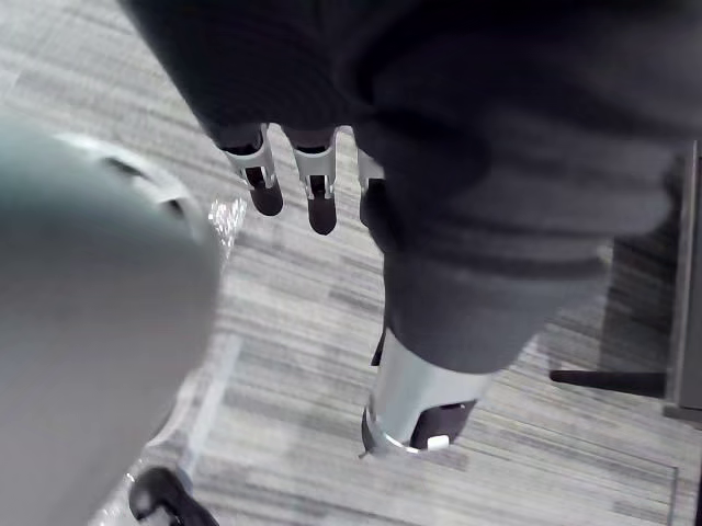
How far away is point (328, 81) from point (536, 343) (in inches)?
27.86

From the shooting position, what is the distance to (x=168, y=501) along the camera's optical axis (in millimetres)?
446

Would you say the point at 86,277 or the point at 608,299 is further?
the point at 608,299

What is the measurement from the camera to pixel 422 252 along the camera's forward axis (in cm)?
6.3

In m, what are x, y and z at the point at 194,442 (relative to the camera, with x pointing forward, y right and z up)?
(0.507, -0.252, -0.256)

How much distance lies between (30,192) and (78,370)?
0.158 feet

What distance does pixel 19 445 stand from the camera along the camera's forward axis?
0.255 ft

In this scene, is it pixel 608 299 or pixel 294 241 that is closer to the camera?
pixel 294 241

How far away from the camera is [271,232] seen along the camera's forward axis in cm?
56.2

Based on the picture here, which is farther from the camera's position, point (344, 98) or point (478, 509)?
point (478, 509)

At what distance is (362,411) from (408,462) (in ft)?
0.407

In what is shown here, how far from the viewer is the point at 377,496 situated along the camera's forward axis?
56.0cm

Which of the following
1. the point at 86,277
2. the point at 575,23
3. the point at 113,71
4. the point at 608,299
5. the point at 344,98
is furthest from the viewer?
the point at 608,299

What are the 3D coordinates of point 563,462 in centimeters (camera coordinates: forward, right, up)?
(64.0, 39.8, -36.6)

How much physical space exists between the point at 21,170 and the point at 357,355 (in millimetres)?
523

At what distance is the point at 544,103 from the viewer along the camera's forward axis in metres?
0.043

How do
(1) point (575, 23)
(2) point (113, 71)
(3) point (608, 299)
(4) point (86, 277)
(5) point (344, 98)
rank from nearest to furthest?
(1) point (575, 23), (5) point (344, 98), (4) point (86, 277), (2) point (113, 71), (3) point (608, 299)

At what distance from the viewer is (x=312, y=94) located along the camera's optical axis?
7.6 cm

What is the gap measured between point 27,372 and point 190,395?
1.645ft

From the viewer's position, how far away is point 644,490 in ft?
2.224

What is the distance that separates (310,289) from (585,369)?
579mm

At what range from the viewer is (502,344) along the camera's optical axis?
0.070 metres

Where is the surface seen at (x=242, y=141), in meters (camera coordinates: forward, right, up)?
(0.116, -0.041, 0.047)
